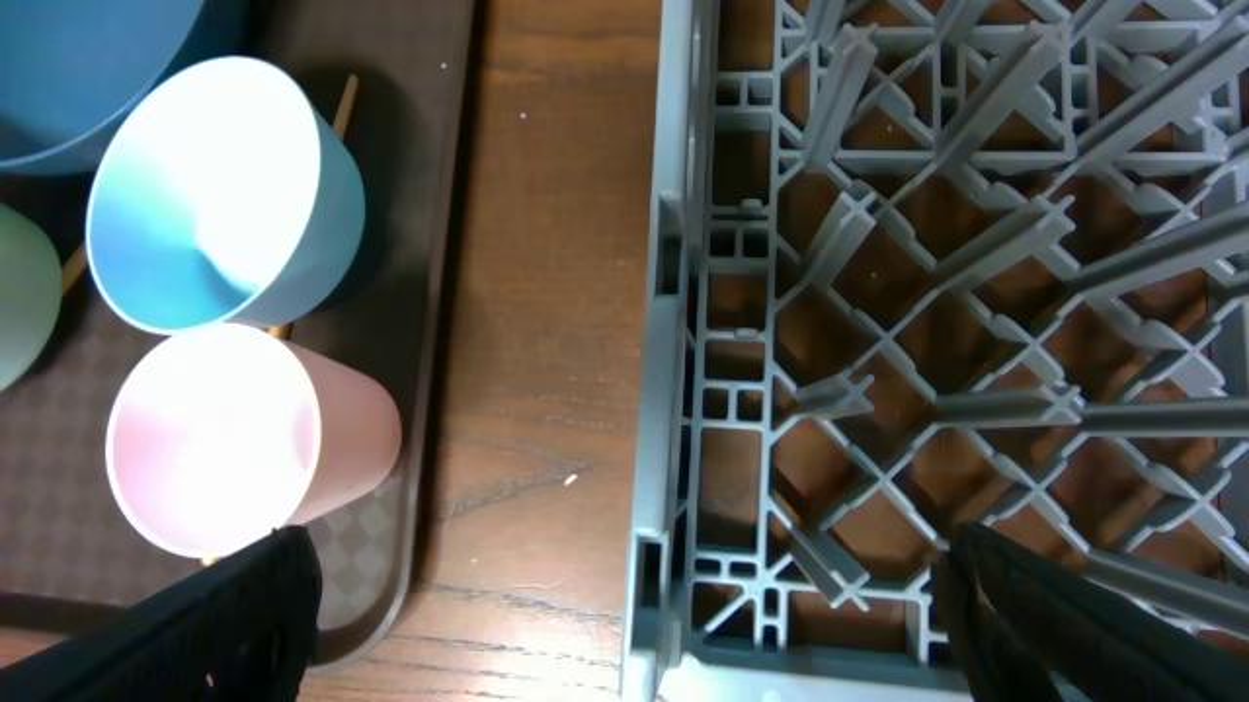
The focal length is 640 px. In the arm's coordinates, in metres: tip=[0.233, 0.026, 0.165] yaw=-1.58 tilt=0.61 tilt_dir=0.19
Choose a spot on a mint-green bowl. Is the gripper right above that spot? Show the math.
Mint-green bowl: pixel (28, 254)
Spot straight below the gripper: (657, 525)
Error right in the image ≈ -0.297 m
Error up in the image ≈ 0.107 m
Image right, in the arm's axes = (cos(yaw), sin(yaw)) = (cos(-1.58), sin(-1.58)) = (-0.009, -1.000)
Image up, in the arm's axes = (-sin(yaw), cos(yaw)) = (1.000, -0.009)
Move = error right × image right + error up × image up = -0.297 × (-0.009, -1.000) + 0.107 × (1.000, -0.009) = (0.110, 0.296) m
Goal = tip + move = (0.233, 0.026) + (0.110, 0.296) = (0.343, 0.322) m
Length of the move = √(0.110² + 0.296²) = 0.316 m
Lined up (within 0.02 m)? 0.316 ≥ 0.02, so no
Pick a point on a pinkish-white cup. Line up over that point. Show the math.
Pinkish-white cup: pixel (254, 429)
Spot straight below the gripper: (657, 525)
Error right in the image ≈ -0.170 m
Error up in the image ≈ 0.027 m
Image right, in the arm's axes = (cos(yaw), sin(yaw)) = (cos(-1.58), sin(-1.58)) = (-0.009, -1.000)
Image up, in the arm's axes = (-sin(yaw), cos(yaw)) = (1.000, -0.009)
Move = error right × image right + error up × image up = -0.170 × (-0.009, -1.000) + 0.027 × (1.000, -0.009) = (0.029, 0.170) m
Goal = tip + move = (0.233, 0.026) + (0.029, 0.170) = (0.262, 0.196) m
Length of the move = √(0.029² + 0.170²) = 0.172 m
Already lined up (within 0.02 m)? 0.172 ≥ 0.02, so no
